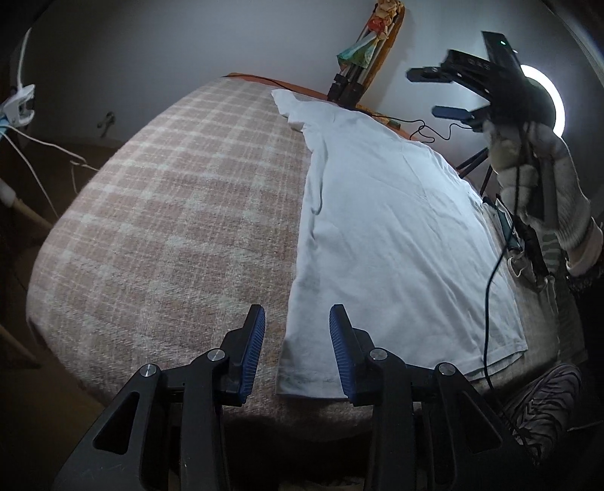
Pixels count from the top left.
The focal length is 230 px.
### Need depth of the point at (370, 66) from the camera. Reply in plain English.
The point at (370, 66) has a depth from the camera of 381 millimetres.

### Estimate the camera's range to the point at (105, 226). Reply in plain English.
Looking through the camera, the point at (105, 226) is about 141 millimetres away.

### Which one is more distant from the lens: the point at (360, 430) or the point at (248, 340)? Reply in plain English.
Comparing the point at (248, 340) and the point at (360, 430), the more distant object is the point at (360, 430).

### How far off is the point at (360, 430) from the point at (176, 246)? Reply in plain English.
Measured point to point, the point at (176, 246) and the point at (360, 430) are 184 millimetres apart.

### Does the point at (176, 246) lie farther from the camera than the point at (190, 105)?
no

